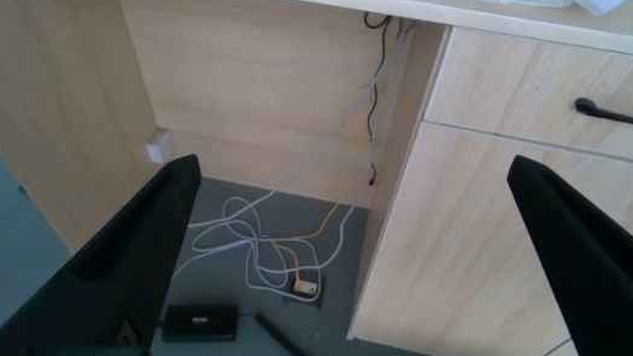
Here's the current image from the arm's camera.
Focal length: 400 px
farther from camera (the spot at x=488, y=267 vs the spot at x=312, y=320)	The spot at x=312, y=320
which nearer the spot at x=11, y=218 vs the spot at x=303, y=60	The spot at x=303, y=60
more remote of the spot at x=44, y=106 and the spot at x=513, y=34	The spot at x=44, y=106
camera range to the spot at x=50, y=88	839mm
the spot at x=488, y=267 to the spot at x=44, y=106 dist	917mm
